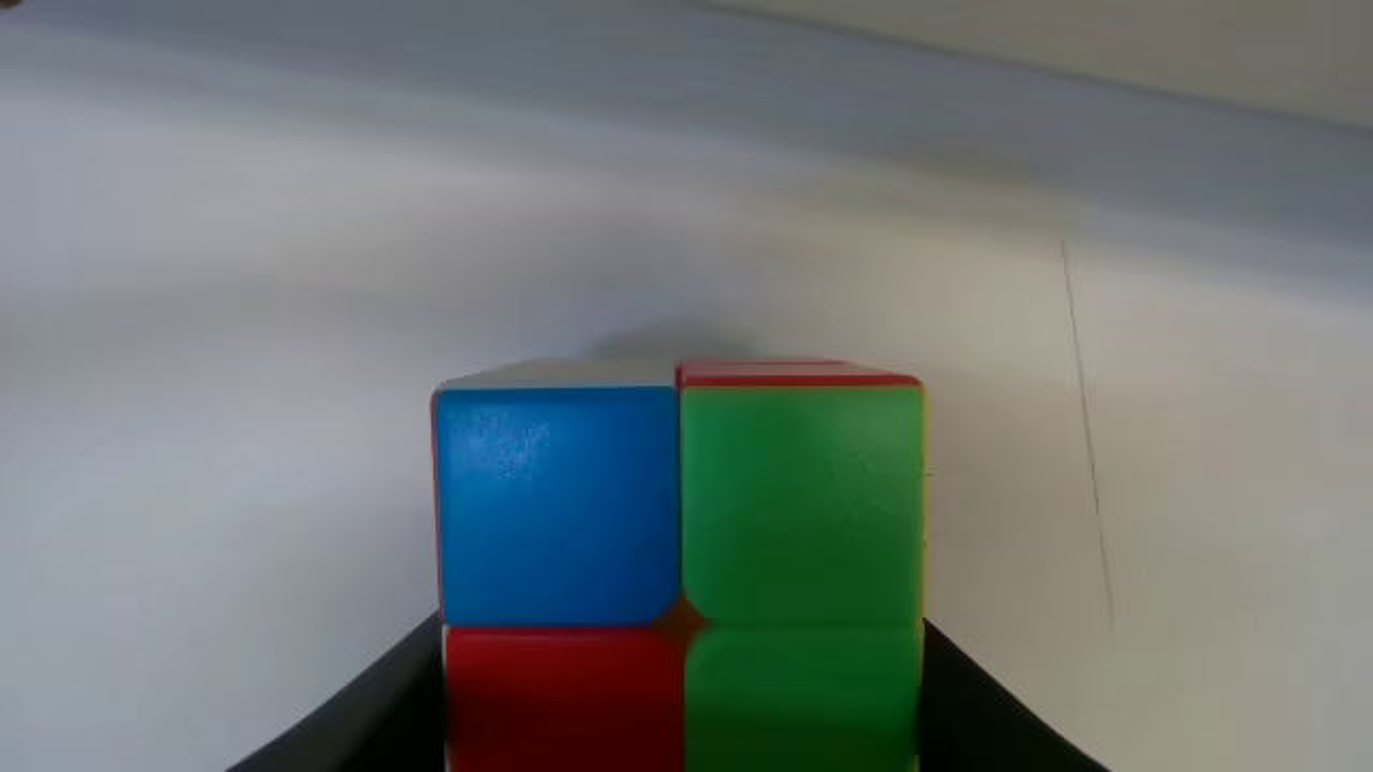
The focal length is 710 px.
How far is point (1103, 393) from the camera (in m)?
0.17
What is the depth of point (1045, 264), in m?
0.18
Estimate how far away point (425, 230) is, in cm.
15.8
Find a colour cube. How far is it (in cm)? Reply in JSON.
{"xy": [678, 500], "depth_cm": 7.1}
